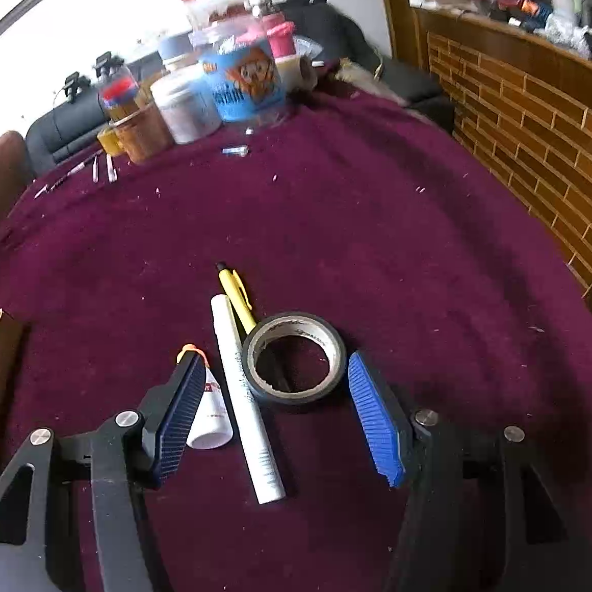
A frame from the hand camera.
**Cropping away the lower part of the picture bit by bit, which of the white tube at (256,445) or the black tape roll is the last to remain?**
the black tape roll

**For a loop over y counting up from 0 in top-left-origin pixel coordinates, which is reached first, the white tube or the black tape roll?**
the black tape roll

